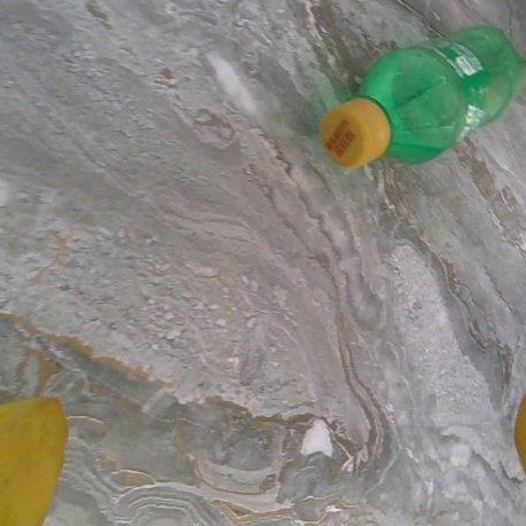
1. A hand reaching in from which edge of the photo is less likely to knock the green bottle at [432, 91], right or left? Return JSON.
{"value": "left"}
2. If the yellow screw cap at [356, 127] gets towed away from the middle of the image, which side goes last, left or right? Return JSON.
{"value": "left"}
